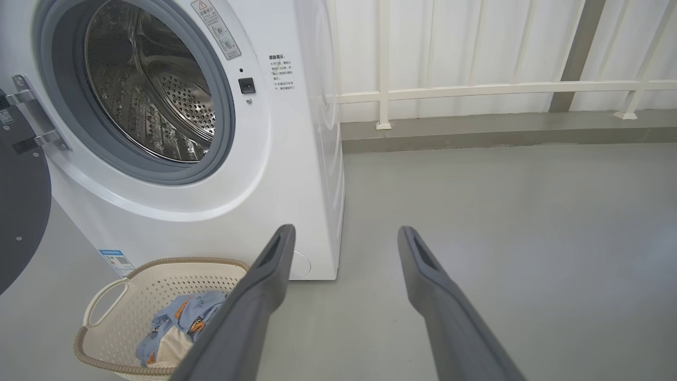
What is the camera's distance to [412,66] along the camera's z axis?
44.98 inches

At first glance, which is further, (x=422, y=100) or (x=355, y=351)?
(x=422, y=100)

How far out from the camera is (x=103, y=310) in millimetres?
659

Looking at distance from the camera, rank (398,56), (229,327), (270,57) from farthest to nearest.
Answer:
(398,56) → (270,57) → (229,327)

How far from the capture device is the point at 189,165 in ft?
1.682

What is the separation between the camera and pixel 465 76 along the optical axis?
1138 mm

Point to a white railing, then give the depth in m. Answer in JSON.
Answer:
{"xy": [476, 90], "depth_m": 1.131}

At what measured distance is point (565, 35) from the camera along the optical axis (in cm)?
101.8

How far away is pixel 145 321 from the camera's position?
0.536 m

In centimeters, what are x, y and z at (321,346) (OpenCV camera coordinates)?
(-2.8, 30.3, 50.6)

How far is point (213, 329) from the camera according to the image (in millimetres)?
60

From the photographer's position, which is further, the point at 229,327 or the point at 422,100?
the point at 422,100

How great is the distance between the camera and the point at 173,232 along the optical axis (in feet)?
1.812

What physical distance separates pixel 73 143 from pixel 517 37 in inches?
56.83

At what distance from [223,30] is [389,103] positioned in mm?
1062

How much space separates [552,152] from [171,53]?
52.79 inches

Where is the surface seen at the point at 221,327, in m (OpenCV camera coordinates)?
(-0.026, 0.032, 0.060)

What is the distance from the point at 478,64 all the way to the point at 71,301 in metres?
1.596
